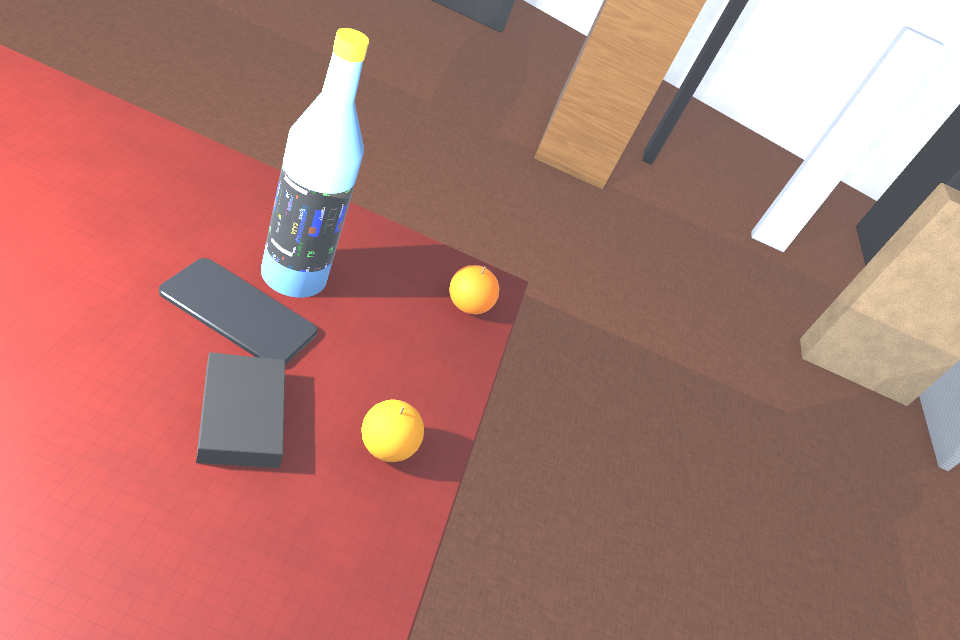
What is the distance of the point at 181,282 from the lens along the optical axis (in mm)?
830

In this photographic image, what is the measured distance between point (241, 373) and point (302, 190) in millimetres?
191

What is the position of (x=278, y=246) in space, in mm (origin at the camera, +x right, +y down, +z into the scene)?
(-217, -79, 841)

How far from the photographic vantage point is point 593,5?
3.698 m

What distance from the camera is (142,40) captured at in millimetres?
2463

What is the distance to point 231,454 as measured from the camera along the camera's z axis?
2.288ft

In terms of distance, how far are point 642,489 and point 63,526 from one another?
1454mm

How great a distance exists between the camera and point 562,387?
201.4 centimetres

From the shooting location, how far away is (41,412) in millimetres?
683

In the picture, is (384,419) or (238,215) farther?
(238,215)

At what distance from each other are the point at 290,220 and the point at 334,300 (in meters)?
0.123

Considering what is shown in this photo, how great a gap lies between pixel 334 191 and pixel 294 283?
133 millimetres

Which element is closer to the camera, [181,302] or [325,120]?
[325,120]

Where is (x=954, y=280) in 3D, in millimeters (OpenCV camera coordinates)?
(1329, -111, 2188)

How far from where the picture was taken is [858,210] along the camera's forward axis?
3441mm

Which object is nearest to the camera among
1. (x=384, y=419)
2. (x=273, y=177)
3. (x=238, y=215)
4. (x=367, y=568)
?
(x=367, y=568)

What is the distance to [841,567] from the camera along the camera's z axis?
1907 mm
